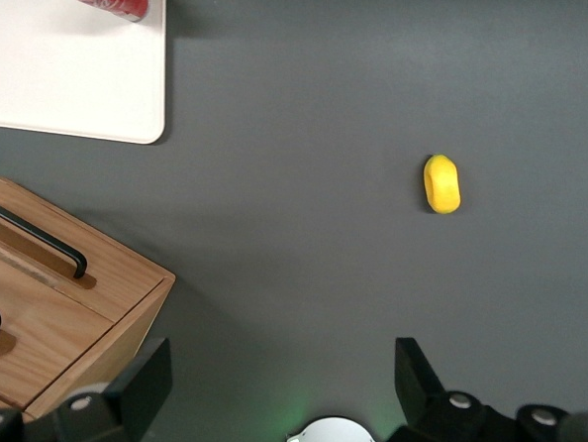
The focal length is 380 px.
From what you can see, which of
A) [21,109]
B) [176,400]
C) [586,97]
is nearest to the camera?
[586,97]

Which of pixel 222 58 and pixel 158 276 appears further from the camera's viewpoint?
pixel 158 276

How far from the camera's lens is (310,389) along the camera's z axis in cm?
69.7

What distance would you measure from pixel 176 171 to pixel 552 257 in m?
0.601

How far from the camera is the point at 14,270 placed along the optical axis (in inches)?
19.02

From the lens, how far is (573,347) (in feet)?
2.040

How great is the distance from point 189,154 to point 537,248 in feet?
1.823

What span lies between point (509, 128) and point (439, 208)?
6.06 inches

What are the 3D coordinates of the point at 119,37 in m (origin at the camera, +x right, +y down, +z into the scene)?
(-0.252, -0.265, 0.546)

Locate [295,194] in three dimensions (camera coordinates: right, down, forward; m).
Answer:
(0.003, -0.041, 0.591)

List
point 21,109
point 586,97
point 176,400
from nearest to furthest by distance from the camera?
point 586,97
point 21,109
point 176,400

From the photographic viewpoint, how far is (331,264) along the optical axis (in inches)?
24.38

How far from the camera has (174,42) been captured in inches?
21.33

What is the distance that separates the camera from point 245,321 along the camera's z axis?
66.7cm

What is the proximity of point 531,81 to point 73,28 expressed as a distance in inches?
25.69

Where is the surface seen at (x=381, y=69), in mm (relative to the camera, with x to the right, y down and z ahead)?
(122, -211, 525)

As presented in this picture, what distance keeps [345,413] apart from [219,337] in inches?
10.79

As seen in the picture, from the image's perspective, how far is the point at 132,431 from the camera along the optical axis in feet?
0.372

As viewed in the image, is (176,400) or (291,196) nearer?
(291,196)

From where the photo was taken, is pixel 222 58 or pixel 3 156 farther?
pixel 3 156

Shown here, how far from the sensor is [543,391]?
652 millimetres

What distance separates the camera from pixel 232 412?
73.0 cm

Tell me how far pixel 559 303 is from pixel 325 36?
1.815 feet
